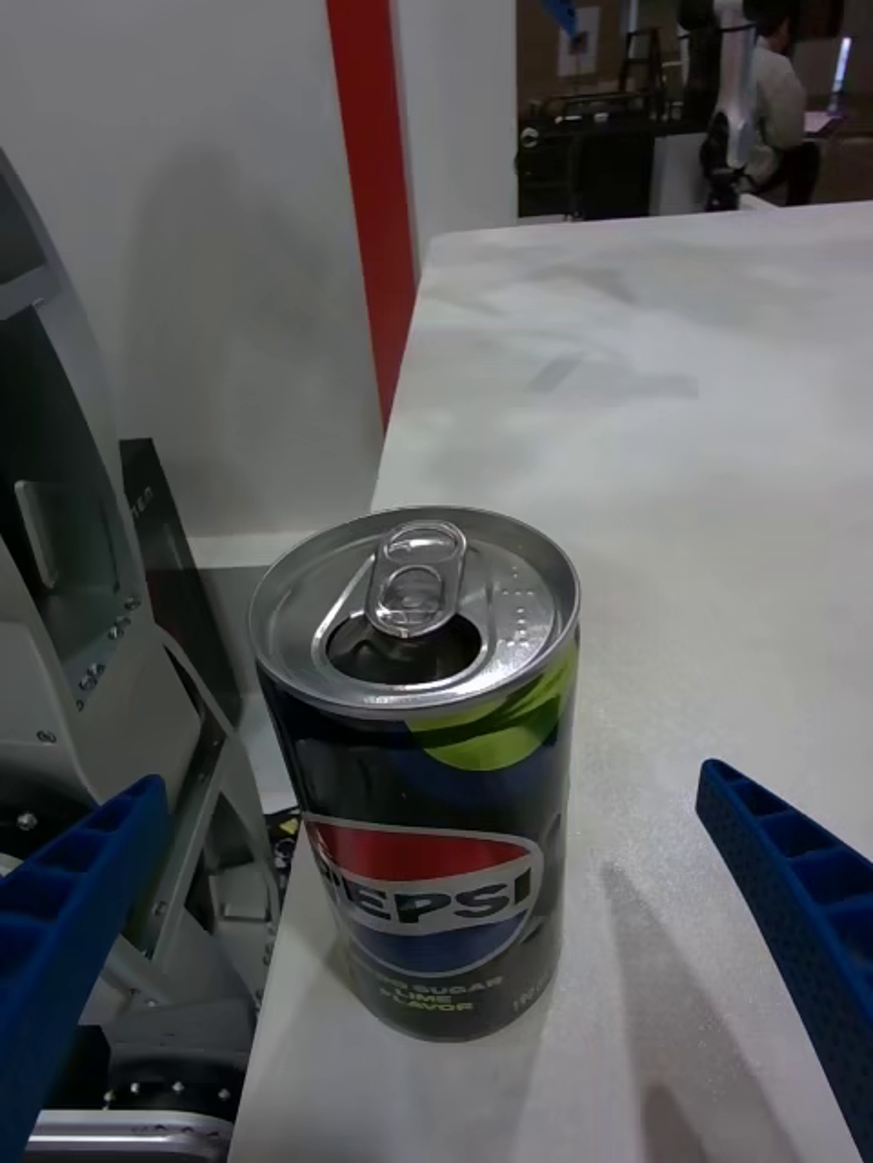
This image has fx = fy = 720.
How wide is the can at pixel (422, 709) where the fingers would close on it in centimetres?
=> 4.5 cm
How far does the camera sit from the can at pixel (422, 709) in centimetres?
=> 9.2 cm
